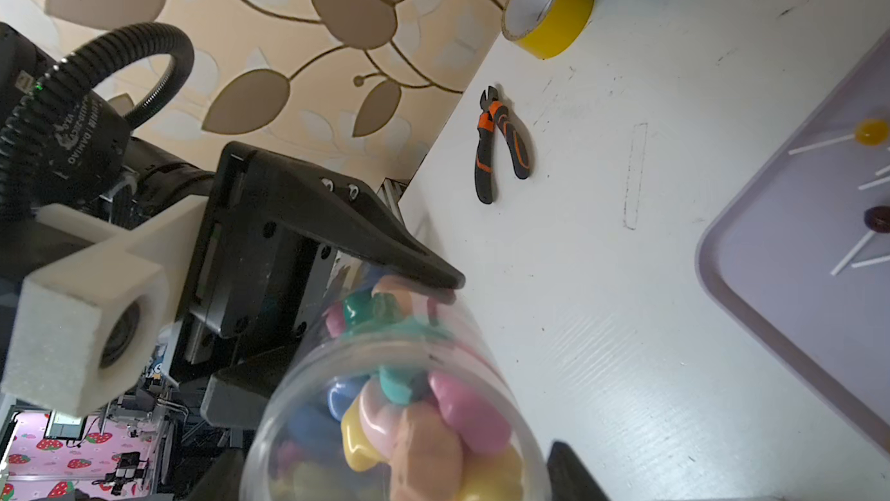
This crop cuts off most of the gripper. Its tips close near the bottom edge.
Compute the depth of the lilac tray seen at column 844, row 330 in camera coordinates.
A) 126mm
B) 236mm
=> B
side-to-side offset of the lilac tray from fingertips
A) left 251mm
B) right 251mm
=> B
